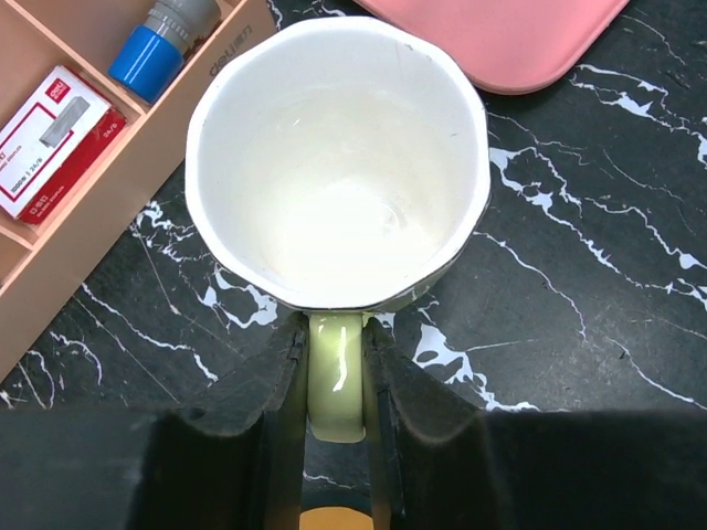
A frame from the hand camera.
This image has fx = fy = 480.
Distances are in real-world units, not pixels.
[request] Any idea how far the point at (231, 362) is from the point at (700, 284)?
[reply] 22.2 centimeters
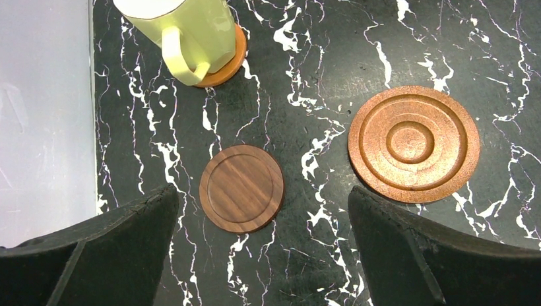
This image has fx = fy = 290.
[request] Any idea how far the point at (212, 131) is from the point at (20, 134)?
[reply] 20.8 centimeters
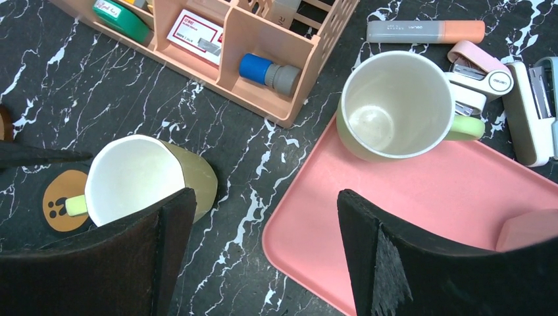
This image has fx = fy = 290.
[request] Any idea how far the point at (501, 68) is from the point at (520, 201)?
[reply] 13.6 centimeters
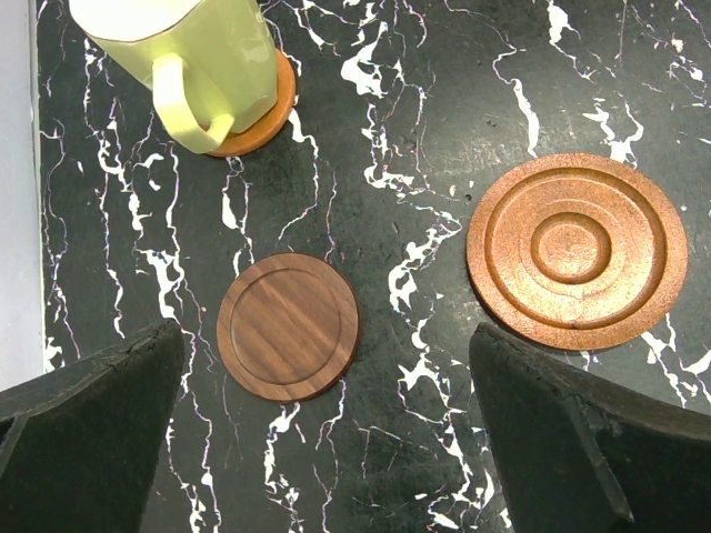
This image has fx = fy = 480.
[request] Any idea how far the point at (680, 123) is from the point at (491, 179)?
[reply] 10.7 centimeters
